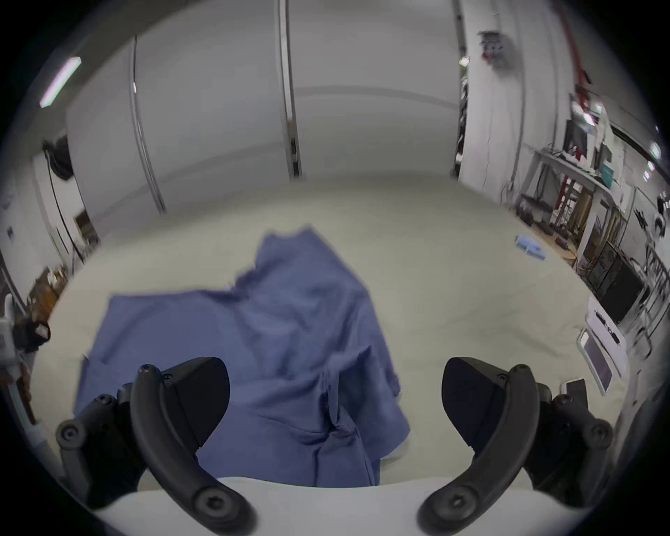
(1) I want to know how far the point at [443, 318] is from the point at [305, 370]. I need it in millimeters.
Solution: 197 millimeters
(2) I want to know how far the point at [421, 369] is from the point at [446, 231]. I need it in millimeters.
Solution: 341 millimeters
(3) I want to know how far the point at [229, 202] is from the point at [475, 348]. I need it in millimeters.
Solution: 825 millimeters
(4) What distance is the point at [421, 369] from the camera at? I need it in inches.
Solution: 8.0 inches
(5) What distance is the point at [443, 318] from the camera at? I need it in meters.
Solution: 0.249 meters
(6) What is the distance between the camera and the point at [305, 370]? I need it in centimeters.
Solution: 19.6 centimeters
